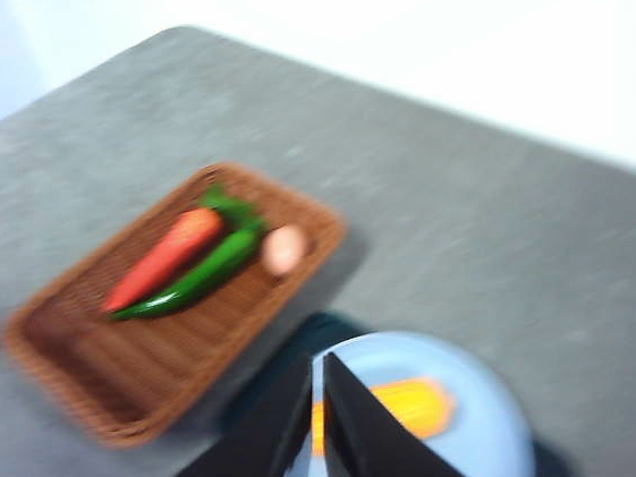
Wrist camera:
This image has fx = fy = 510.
From where the camera sits, does the corn @ (413,408) lie nearer than the point at (615,121)? Write 1 for yes and 0 for no.
1
The point at (222,457) further away than the point at (49,340)? Write 1 for yes and 0 for no.
0
Is the separation between the point at (8,389) and the camera under 0.3 m? Write 1 for yes and 0 for no.
0
Please give distance of the corn @ (413,408) from the point at (8,389). Answer in m. Answer in a sentence.
The straight-line distance between the corn @ (413,408) and the point at (8,389) is 0.375 m.
From the camera's point of view, which is nearer: the point at (264,371) or the point at (588,45)? Answer in a sentence.
Of the point at (588,45) and the point at (264,371), the one nearer the lens is the point at (264,371).
